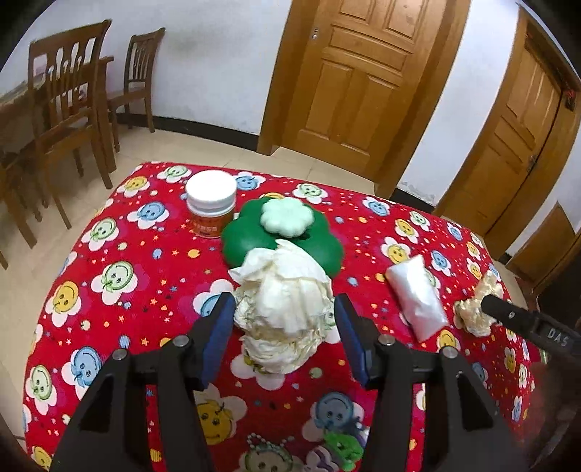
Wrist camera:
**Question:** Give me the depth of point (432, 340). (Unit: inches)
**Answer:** 5.8 in

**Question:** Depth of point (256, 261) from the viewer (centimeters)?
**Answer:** 11.2 cm

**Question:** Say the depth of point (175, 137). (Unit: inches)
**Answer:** 56.6 in

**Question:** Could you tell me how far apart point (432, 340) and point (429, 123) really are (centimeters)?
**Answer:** 134.8 cm

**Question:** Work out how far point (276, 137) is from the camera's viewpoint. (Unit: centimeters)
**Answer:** 147.5 cm

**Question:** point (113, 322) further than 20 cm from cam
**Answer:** No

